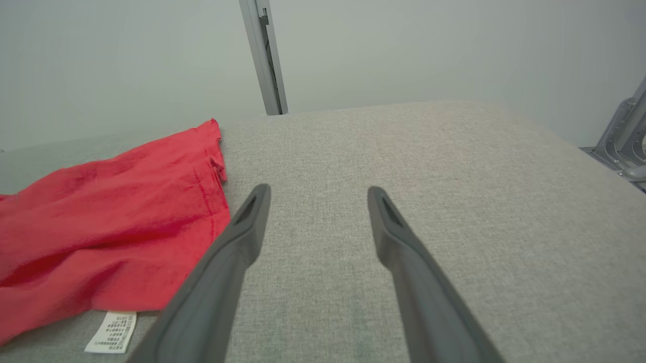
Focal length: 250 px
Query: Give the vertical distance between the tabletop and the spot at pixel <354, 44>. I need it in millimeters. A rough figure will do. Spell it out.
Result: Thirty-eight millimetres.
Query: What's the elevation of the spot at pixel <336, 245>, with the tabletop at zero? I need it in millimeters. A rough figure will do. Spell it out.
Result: Zero millimetres.
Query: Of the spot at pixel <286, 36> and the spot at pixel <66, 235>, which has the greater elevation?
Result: The spot at pixel <286, 36>.
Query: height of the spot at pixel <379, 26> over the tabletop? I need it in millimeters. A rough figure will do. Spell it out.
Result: Seventy-one millimetres.
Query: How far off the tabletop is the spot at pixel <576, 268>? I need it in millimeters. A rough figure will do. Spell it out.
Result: Zero millimetres.
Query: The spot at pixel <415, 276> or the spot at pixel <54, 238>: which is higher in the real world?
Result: The spot at pixel <415, 276>.
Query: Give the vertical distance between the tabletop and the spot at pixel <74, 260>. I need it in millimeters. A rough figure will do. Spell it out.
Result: Eighteen millimetres.
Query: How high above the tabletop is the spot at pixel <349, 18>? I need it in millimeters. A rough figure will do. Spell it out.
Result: Ninety-one millimetres.
